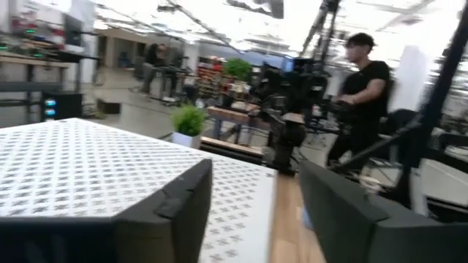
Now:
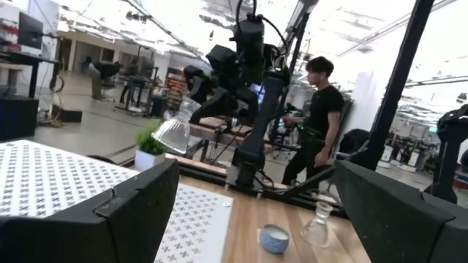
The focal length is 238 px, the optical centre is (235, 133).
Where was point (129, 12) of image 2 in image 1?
[159, 4]
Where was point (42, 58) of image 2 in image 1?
[84, 55]
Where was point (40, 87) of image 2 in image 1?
[84, 82]
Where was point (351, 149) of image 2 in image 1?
[395, 130]
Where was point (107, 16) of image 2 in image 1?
[138, 10]
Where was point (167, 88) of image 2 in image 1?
[198, 77]
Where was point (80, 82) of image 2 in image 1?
[117, 76]
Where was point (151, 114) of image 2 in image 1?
[184, 103]
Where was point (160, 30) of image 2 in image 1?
[189, 19]
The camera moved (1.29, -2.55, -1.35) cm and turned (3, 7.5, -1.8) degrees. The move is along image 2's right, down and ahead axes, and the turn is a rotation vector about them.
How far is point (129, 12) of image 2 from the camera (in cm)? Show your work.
Match in image 1: (159, 4)
Lens distortion: small
Without the rotation = (159, 4) rotated by (-3, -7.5, 1.8) degrees = (130, 11)
Disparity in x = 130 - 129 = 1 px, too small to triangulate
Estimated depth ≈ 476.8 cm
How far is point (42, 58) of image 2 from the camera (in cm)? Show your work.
Match in image 1: (84, 55)
Lens distortion: small
Without the rotation = (84, 55) rotated by (-3, -7.5, 1.8) degrees = (42, 56)
Disparity in y = 56 - 58 = -2 px, too small to triangulate
Estimated depth ≈ 352.8 cm
